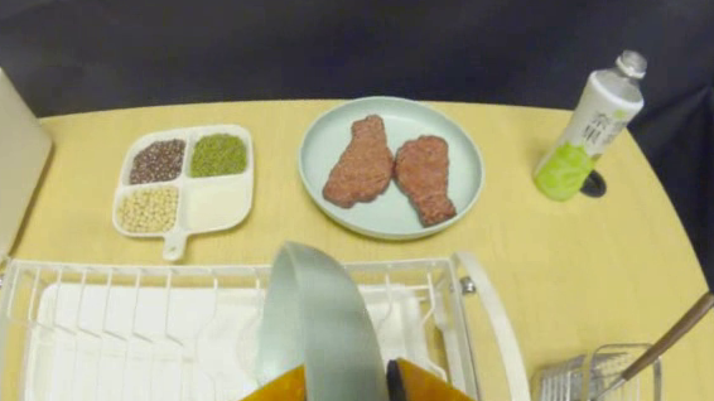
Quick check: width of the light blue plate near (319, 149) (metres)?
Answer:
It's about 0.215 m across.
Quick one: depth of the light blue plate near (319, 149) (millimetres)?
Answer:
Looks like 480 mm.
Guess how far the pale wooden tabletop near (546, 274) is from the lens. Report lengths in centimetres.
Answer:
That's 40.3 cm.
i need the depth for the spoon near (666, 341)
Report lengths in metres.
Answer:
Close to 0.222 m.
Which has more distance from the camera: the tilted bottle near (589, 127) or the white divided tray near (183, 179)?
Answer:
The white divided tray, it's more distant.
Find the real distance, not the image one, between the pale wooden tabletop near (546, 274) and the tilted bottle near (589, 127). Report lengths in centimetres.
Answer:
Around 18.5 cm, point to point.
